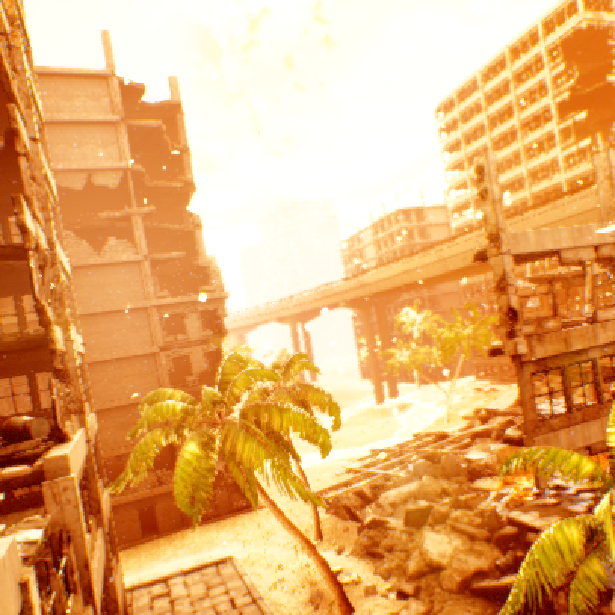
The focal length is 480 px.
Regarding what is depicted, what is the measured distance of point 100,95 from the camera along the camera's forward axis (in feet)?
110

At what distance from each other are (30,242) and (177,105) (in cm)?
3090

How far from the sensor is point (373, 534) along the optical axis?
23.1 m

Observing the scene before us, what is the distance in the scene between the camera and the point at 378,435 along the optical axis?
6141 centimetres

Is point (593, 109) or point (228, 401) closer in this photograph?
point (228, 401)

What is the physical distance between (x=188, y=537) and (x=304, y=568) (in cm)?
1089

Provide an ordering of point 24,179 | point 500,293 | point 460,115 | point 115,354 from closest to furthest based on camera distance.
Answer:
point 24,179 → point 500,293 → point 115,354 → point 460,115

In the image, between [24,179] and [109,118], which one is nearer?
[24,179]

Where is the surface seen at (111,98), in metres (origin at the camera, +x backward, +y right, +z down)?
(-33.61, -13.19, -13.78)

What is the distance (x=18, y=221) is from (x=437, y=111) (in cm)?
7519

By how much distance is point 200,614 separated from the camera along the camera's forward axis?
1969cm

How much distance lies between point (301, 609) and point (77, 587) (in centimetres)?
1341

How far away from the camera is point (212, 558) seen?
25598 millimetres

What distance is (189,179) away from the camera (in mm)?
37702

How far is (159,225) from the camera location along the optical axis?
121ft

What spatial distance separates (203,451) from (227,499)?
58.4 feet

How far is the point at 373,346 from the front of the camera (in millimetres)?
78458

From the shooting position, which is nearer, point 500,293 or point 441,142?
point 500,293

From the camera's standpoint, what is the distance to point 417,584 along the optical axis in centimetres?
1860

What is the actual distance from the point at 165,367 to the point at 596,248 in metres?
25.9

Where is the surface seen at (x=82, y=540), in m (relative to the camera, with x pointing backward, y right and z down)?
(-9.26, -4.49, 4.67)

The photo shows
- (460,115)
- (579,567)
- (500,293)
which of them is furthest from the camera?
(460,115)

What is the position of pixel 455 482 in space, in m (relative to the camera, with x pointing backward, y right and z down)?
(-29.37, 9.21, 11.03)
